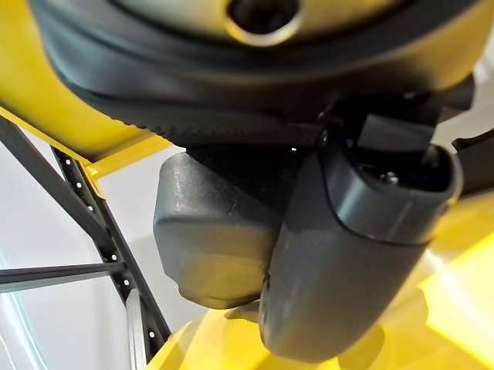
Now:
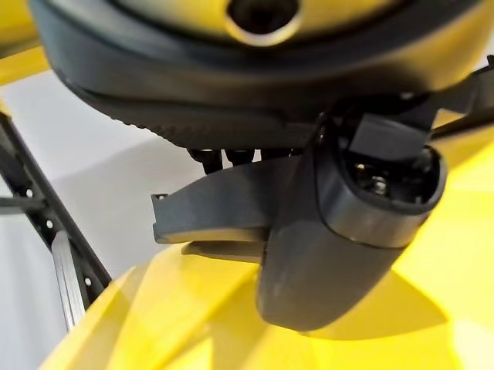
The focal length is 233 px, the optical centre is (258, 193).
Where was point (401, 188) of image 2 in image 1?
on the gripper
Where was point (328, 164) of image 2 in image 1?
on the gripper
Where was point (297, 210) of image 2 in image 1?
on the gripper
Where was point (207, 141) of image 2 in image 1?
on the gripper
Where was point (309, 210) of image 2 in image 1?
on the gripper
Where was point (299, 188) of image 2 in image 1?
on the gripper
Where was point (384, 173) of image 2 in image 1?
on the gripper
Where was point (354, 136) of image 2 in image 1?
on the gripper
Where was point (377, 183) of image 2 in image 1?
on the gripper
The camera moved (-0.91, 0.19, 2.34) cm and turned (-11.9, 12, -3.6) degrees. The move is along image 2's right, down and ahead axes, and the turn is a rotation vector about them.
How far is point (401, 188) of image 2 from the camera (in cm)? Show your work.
Same point in image 1: it moves with the camera, so can't triangulate
Depth by eye ≈ 5.9 cm
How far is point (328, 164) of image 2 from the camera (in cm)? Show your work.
Same point in image 1: it moves with the camera, so can't triangulate
Depth by eye ≈ 6.1 cm
